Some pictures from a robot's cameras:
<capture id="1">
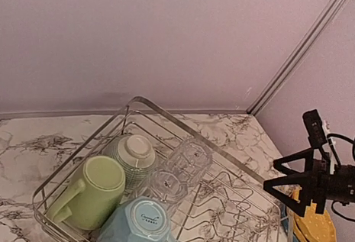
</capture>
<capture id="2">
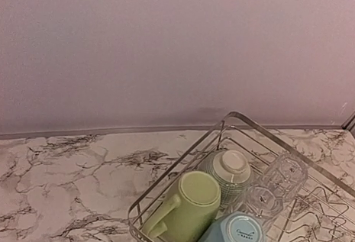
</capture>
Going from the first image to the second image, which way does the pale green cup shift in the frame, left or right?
right

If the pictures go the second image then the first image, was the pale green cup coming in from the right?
yes

